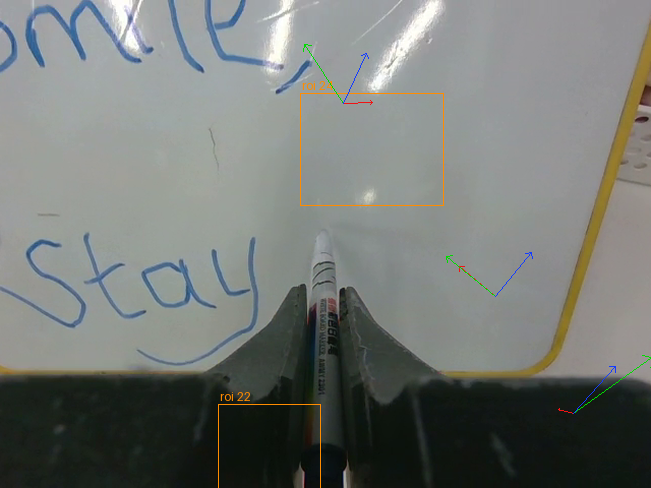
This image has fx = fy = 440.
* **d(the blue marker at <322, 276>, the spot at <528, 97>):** 129 mm
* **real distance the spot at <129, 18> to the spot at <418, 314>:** 201 mm
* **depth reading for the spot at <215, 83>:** 192 mm
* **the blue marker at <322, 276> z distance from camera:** 152 mm
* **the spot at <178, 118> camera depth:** 199 mm
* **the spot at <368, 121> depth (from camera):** 201 mm
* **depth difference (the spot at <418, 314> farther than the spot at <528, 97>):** 53 mm
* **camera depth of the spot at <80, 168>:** 208 mm
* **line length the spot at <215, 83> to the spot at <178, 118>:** 23 mm
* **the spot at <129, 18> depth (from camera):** 180 mm
